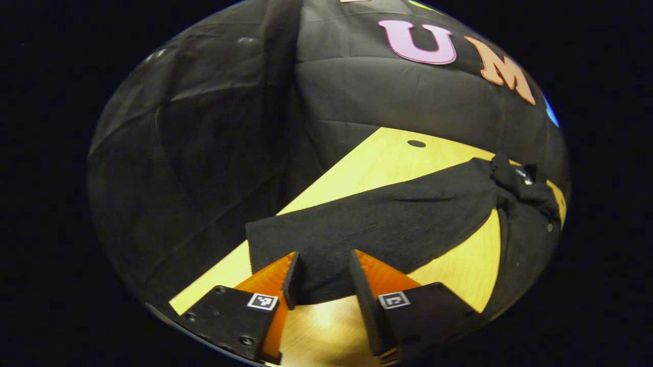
1. Quick check: how far is point [372, 173] from point [353, 183]? Use inches. Just the number.
1.8
2. How far apart are point [343, 280] and point [417, 84] in real space, point to point? Use inches. Just the number.
25.3
3. What's the distance from my viewpoint to point [353, 183]? Use inches. Just the number.
9.7
4. Which is the closer of the two, point [272, 302] or point [343, 280]?
point [272, 302]
5. Does point [417, 84] fall at a range of less than 9.5 in from the camera? Yes or no?
no
6. Of point [372, 173] and point [302, 155], which has the smaller depth?
point [372, 173]
7. depth from camera for point [287, 135]
Use inches. Just the number.
24.6
